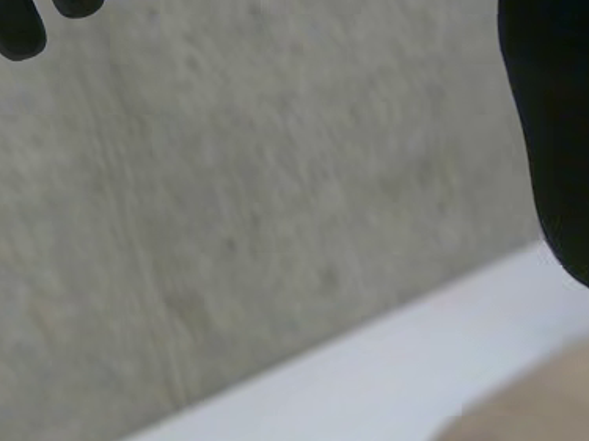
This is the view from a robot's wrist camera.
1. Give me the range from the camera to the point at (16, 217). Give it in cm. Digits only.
56.5
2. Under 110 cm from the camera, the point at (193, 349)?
Yep
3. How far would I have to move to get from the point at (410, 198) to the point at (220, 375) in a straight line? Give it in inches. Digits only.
13.2
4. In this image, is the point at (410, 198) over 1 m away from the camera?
Nope
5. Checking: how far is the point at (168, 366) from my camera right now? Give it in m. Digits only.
0.644
